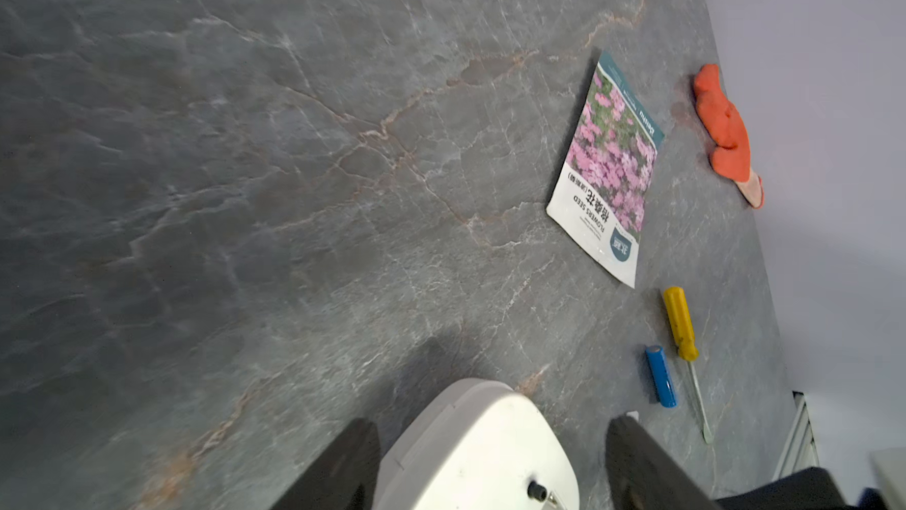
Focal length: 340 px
How far is the blue battery from the end of the gripper fingers?
(A) 13.4 cm
(B) 24.5 cm
(C) 7.3 cm
Answer:
B
How far is the seed packet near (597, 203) from the end of the gripper fingers?
(A) 21.0 cm
(B) 11.6 cm
(C) 6.4 cm
Answer:
A
How far is the yellow-handled screwdriver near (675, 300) from the end of the gripper fingers?
(A) 18.7 cm
(B) 12.5 cm
(C) 28.1 cm
(D) 42.2 cm
Answer:
C
